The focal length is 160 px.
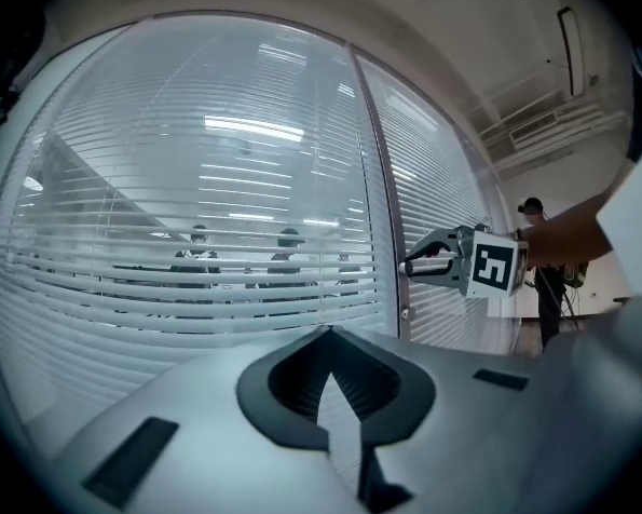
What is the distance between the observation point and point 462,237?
19.3cm

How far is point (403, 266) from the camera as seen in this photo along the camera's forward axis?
0.308 metres

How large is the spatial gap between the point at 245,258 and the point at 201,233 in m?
0.072

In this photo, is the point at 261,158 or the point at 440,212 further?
the point at 440,212

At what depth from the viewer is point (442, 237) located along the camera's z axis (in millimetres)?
230

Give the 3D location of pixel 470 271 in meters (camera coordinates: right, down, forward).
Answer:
(0.210, 0.023, 0.178)

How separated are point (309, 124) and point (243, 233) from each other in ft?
0.875

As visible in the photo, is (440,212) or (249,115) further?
(440,212)

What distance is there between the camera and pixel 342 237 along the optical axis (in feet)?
0.929

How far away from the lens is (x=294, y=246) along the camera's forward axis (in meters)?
0.248

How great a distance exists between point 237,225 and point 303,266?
115mm

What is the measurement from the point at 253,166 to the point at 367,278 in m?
0.277

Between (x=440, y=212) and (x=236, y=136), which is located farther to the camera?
(x=440, y=212)

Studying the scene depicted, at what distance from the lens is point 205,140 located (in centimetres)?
20.3

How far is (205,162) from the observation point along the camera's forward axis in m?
0.204

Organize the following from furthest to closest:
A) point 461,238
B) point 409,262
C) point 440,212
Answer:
point 440,212 → point 409,262 → point 461,238

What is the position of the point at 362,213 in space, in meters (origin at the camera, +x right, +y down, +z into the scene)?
(0.080, -0.086, 0.307)

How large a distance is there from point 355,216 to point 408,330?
0.879ft

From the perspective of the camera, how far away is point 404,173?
37.3 centimetres

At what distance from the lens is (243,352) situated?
196 millimetres

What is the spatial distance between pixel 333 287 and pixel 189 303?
21.2 cm

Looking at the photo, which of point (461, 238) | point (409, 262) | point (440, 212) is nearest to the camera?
point (461, 238)

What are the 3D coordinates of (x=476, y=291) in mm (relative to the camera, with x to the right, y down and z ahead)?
(214, 50, 170)
